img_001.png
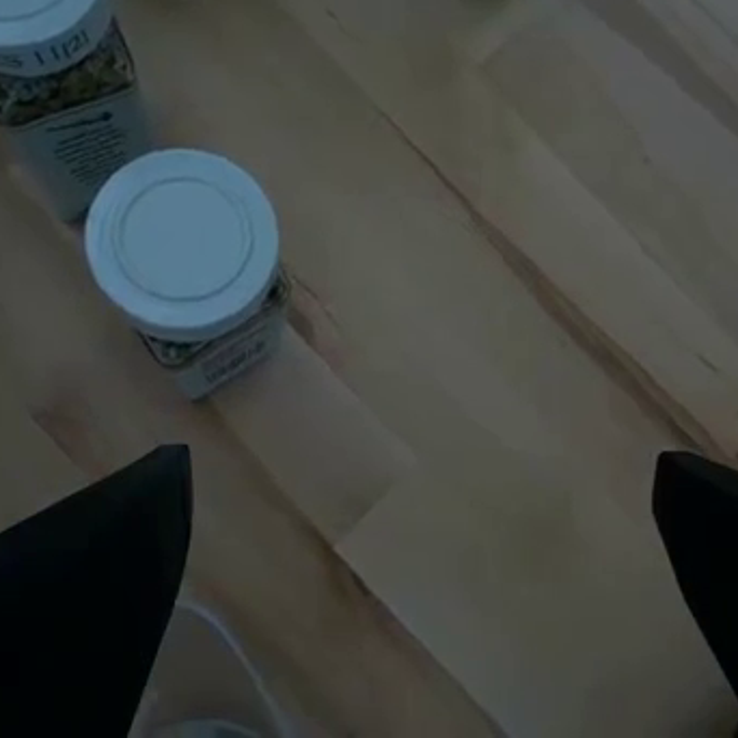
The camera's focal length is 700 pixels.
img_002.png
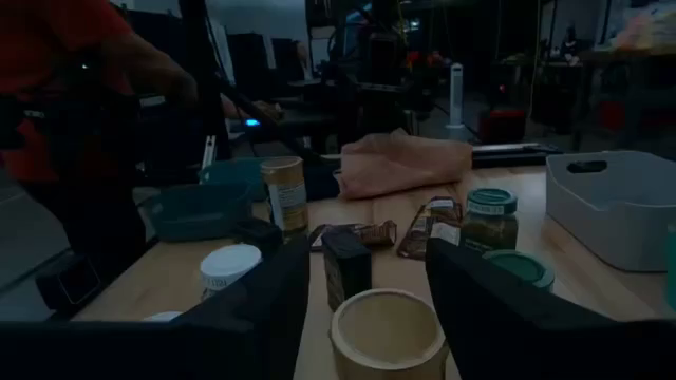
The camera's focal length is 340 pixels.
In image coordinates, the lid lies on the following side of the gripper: right.
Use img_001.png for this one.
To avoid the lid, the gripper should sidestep right.
